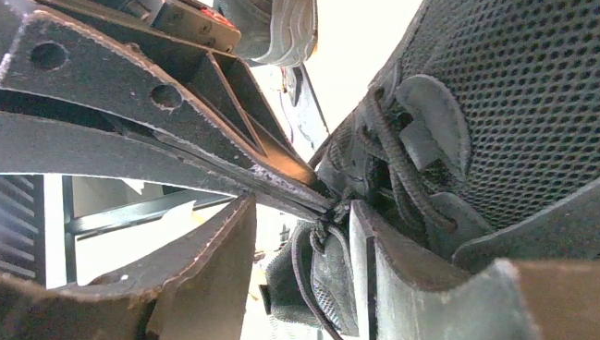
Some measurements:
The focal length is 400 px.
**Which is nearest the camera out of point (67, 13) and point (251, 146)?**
Point (67, 13), I think.

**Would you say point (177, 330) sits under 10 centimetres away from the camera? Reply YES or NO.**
YES

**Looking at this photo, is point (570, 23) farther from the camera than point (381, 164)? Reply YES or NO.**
NO

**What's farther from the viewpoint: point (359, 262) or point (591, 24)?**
The more distant is point (359, 262).

